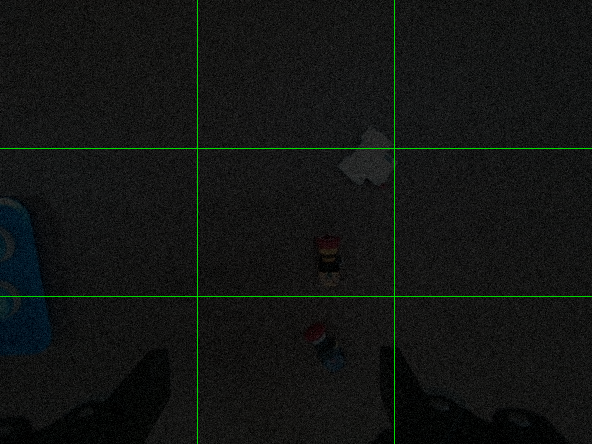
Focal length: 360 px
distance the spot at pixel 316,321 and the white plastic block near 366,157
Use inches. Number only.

11.1

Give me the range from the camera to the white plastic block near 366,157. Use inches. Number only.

20.4

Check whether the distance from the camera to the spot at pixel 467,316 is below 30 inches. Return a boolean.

true

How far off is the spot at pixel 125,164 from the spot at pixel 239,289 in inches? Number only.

10.6

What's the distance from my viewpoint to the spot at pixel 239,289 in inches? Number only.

23.4

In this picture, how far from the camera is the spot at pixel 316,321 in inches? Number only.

23.7

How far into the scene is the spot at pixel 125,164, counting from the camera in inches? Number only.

22.1

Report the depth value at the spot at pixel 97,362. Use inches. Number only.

24.7

